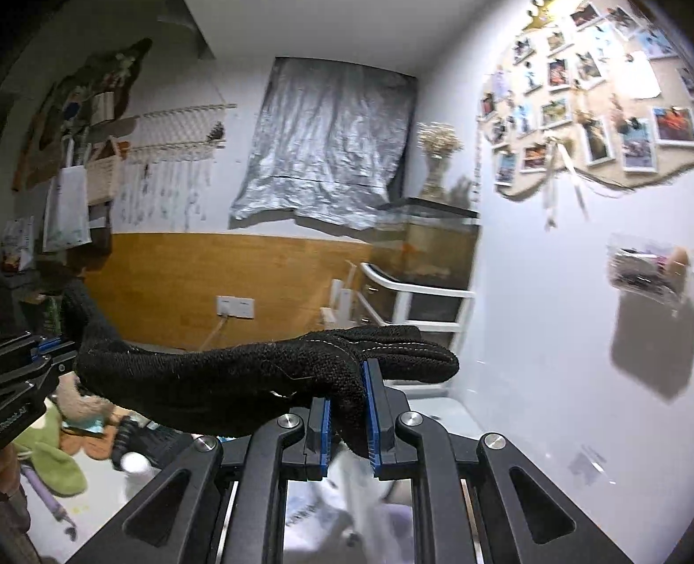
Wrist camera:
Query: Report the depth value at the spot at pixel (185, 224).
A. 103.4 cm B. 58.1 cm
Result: A.
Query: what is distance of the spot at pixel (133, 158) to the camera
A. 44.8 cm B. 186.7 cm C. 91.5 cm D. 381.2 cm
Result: C.
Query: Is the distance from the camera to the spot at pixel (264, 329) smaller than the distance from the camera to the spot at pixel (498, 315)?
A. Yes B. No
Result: B.
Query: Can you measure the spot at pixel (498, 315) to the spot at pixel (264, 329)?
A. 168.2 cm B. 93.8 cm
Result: B.
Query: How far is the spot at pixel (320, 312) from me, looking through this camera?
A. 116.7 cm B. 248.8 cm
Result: A.
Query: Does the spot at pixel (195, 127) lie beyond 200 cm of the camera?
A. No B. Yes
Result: A.
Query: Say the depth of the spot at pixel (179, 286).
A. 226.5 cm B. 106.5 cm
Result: B.
